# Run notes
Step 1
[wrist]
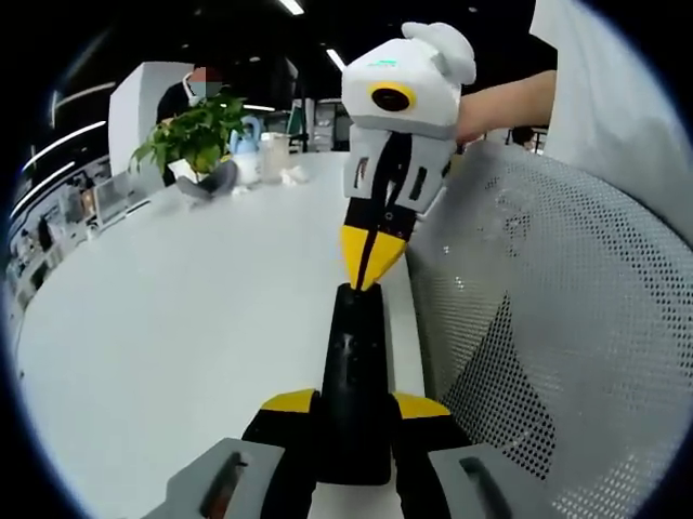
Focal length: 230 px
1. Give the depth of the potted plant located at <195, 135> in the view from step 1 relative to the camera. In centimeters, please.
37.6
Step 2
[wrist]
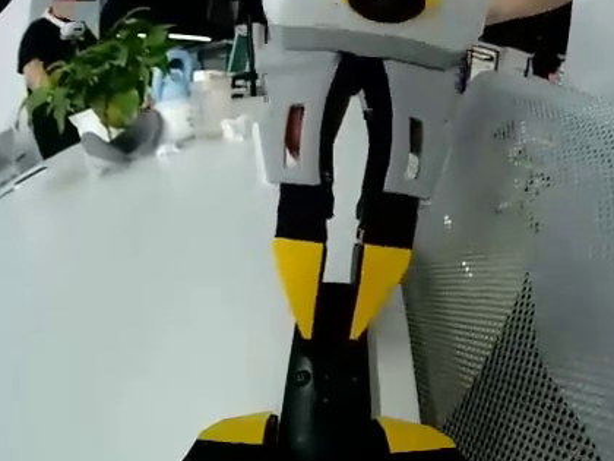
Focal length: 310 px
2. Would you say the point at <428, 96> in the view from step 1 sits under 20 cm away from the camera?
Yes
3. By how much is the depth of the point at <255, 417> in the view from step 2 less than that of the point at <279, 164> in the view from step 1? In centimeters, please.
41.7
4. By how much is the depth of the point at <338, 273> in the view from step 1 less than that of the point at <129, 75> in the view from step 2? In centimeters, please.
25.3
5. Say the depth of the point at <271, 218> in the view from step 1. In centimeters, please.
34.6
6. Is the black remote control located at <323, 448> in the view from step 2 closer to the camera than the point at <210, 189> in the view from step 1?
Yes
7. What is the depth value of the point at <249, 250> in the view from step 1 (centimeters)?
26.3
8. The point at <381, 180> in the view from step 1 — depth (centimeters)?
15.4
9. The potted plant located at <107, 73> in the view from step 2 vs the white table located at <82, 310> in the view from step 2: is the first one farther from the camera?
Yes
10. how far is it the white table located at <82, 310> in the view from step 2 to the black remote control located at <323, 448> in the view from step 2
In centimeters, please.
20.0
